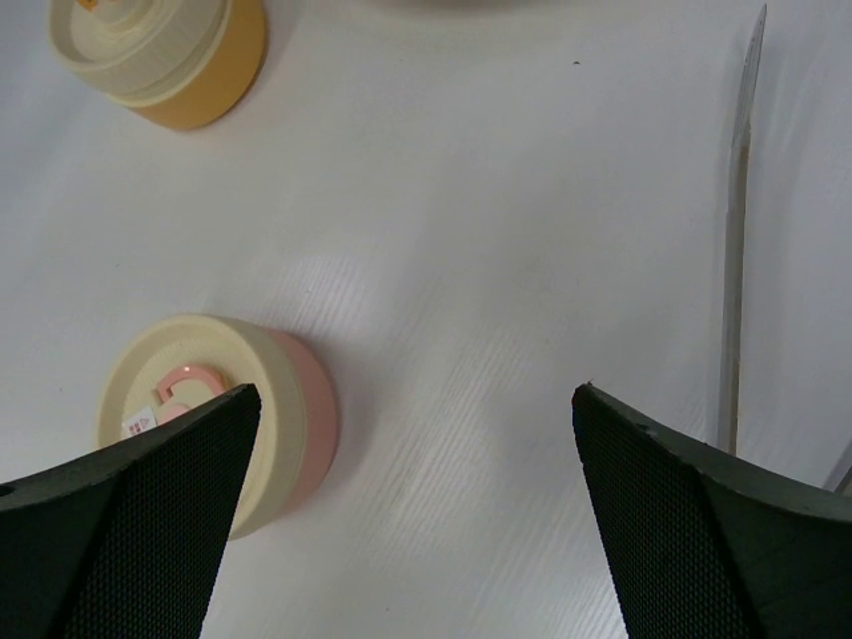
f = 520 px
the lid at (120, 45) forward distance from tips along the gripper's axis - 23.6 cm
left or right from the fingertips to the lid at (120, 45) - Left
